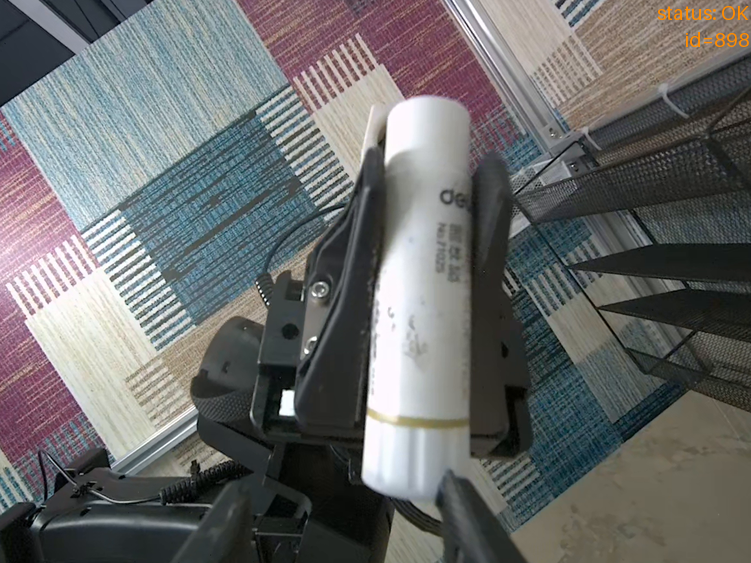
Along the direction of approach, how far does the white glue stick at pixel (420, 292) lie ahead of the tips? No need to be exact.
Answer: 1 inch.
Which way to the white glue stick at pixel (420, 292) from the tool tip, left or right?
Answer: Right.
